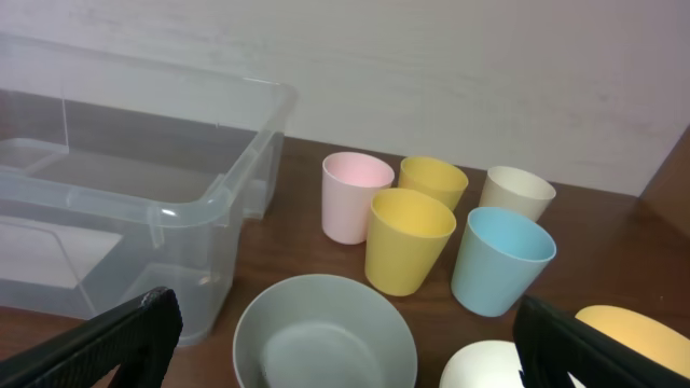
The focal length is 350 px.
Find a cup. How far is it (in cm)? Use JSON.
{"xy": [411, 220], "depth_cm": 34.3}
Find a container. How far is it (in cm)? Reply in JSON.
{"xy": [142, 139], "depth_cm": 44.0}
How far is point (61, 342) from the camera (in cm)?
6.6
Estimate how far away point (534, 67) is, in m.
0.55
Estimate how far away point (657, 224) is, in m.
0.55
